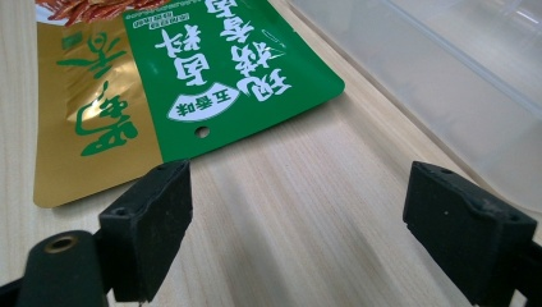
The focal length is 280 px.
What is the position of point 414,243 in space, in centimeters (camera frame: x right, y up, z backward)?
(6.3, -3.9, -12.0)

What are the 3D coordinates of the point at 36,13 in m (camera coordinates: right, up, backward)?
(-0.181, 0.108, -0.213)

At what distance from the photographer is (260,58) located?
170 millimetres

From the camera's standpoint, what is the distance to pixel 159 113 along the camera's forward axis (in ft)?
0.497

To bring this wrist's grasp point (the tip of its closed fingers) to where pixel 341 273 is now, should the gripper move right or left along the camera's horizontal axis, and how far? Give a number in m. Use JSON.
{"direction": "right", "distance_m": 0.021}

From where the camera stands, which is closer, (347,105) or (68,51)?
(347,105)

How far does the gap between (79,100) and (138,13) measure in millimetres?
76

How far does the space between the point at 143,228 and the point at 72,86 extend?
0.483 ft

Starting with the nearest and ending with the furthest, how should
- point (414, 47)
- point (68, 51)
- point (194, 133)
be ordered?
point (414, 47) → point (194, 133) → point (68, 51)

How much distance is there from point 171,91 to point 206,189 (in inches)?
2.49

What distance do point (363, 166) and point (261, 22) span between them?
11.8 cm

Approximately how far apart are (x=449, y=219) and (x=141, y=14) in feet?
0.696

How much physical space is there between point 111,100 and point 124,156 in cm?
4.2

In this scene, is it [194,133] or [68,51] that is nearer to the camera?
[194,133]

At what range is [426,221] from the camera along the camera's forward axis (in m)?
0.082

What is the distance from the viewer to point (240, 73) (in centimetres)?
16.4

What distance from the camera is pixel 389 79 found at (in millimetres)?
151

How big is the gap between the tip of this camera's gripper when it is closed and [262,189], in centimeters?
2.8

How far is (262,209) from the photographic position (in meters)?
0.130

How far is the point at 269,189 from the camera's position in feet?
0.442

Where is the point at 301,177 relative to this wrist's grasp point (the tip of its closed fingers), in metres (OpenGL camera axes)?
(0.006, -0.005, -0.025)

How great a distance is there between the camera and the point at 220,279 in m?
0.114

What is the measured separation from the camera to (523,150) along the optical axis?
10.3 cm

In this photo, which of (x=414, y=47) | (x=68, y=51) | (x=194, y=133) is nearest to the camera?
(x=414, y=47)

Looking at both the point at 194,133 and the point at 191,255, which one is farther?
the point at 194,133

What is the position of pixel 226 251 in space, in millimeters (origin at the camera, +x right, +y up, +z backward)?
(-19, -42, -120)

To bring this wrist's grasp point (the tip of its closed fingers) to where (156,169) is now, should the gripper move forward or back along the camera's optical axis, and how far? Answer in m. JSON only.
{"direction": "back", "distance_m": 0.029}
